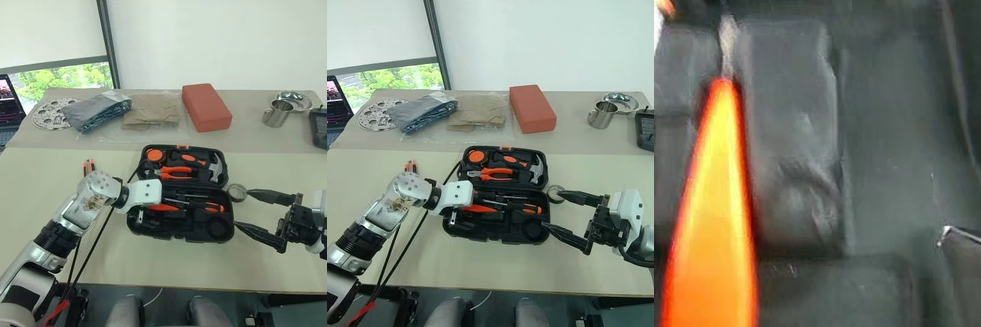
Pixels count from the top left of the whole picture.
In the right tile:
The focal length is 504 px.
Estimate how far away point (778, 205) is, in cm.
9.9
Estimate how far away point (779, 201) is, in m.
0.099
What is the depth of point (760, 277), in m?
0.103
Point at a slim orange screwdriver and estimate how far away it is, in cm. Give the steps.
Pixel: (707, 292)
Edge pixels: (668, 259), (756, 264)
Apparent size = √((756 − 668)² + (264 − 259)²) = 88 px
True size ≈ 1.7 cm
Distance from the camera = focal length × true size ÷ apparent size = 504 × 1.7 ÷ 88 = 9.7 cm
